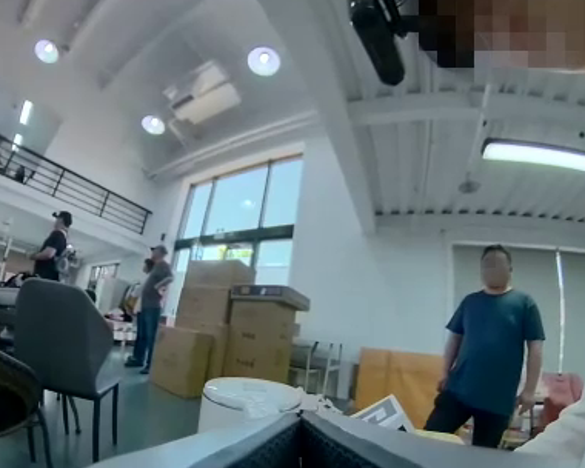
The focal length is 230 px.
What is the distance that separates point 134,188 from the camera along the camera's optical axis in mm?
5709

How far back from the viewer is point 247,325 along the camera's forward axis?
2269 millimetres

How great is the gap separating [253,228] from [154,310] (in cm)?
264.8

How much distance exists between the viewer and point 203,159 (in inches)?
222.17

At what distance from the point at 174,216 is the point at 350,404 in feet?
18.142

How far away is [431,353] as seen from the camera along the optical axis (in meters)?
2.663

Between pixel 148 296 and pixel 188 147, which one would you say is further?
pixel 188 147

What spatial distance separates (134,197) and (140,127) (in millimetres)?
1960

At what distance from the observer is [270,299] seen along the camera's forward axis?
2.237 meters

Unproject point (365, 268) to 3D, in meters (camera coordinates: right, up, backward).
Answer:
(1.127, -0.501, -3.499)

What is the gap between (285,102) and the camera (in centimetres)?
471.5

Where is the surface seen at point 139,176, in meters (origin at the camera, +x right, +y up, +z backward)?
(-4.172, 1.810, -5.853)

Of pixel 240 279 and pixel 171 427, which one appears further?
pixel 240 279

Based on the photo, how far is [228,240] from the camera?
482.9 centimetres

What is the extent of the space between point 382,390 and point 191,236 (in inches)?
197.19

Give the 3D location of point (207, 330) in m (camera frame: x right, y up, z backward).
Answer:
(-0.939, -1.027, -2.271)

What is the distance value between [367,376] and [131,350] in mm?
4031

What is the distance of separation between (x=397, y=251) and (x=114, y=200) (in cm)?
651.8

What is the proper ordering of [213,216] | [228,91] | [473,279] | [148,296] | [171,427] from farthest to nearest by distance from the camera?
1. [213,216]
2. [228,91]
3. [473,279]
4. [148,296]
5. [171,427]

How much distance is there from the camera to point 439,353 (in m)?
2.629

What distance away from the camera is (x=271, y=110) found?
16.152 feet

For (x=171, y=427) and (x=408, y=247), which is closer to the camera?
(x=171, y=427)

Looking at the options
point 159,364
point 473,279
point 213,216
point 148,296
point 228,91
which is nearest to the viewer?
point 159,364
